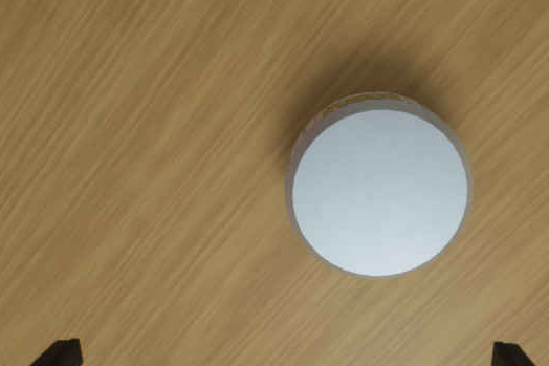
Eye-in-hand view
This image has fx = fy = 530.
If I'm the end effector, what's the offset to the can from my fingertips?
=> right: 34 mm, up: 11 mm, forward: 105 mm
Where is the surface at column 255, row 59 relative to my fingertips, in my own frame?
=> left: 23 mm, up: 61 mm, forward: 143 mm
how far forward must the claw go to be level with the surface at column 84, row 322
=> 137 mm
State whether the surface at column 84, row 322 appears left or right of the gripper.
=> left
